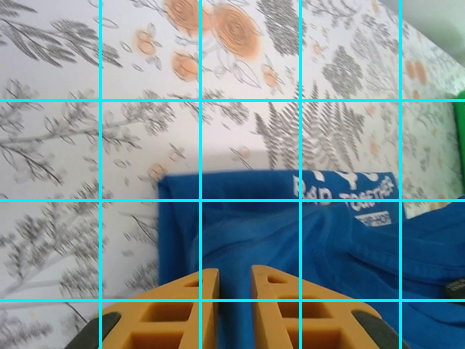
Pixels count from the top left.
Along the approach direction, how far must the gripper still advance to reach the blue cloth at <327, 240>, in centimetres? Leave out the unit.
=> 6.4
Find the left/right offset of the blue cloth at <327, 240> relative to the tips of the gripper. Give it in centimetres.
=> 5.4 to the right
